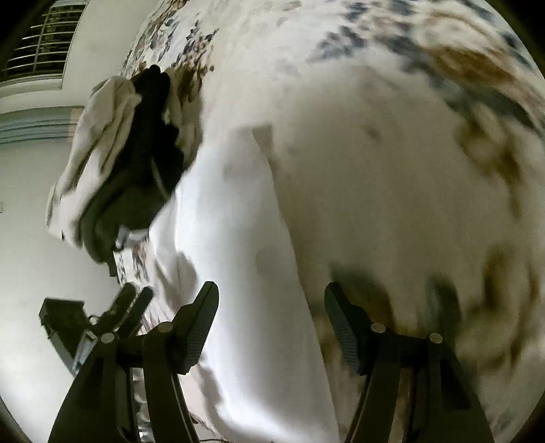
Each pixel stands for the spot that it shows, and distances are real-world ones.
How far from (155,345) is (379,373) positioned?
0.079m

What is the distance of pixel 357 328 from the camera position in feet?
0.245

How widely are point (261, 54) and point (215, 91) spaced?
0.074m

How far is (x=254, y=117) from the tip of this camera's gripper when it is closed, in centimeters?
14.1

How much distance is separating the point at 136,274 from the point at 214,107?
0.382 m

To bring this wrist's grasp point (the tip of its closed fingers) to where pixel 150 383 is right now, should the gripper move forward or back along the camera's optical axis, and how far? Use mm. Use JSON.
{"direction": "back", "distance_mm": 86}

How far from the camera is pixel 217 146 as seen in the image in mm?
195

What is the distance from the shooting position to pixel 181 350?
0.066 m

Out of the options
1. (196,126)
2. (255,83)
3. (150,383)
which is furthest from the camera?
(196,126)

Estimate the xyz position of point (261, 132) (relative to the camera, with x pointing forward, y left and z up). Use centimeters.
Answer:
(15.8, 0.7, 8.2)

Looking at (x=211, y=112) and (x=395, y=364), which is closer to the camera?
(x=395, y=364)

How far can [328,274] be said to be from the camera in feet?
0.411

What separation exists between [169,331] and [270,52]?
0.232 meters

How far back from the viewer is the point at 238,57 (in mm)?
176

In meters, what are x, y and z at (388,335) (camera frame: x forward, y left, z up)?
(0.067, -0.048, -0.042)

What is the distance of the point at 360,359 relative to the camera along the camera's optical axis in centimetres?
6.3

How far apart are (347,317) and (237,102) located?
0.201 metres

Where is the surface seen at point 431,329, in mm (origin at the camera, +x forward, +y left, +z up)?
(81, -90, -55)

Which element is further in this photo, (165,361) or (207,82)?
(207,82)

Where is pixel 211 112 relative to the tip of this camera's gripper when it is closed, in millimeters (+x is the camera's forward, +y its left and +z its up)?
(75, 68, 173)

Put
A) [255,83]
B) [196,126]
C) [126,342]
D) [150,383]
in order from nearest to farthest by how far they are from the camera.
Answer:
[150,383], [126,342], [255,83], [196,126]

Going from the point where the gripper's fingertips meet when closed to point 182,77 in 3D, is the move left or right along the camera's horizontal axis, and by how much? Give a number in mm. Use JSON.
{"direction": "left", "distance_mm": 147}

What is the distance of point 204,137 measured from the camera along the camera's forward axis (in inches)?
8.41

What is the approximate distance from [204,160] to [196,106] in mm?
92

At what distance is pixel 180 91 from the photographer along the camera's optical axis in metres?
0.258

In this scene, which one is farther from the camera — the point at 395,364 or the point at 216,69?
the point at 216,69

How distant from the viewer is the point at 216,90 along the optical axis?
0.200 m
